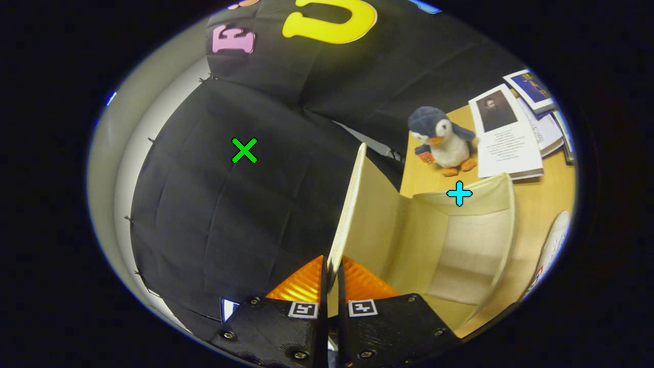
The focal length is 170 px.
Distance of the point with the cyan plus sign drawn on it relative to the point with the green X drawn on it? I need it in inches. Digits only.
34.6
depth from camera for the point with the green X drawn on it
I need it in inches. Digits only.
29.4
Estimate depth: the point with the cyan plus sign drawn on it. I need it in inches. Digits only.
9.1
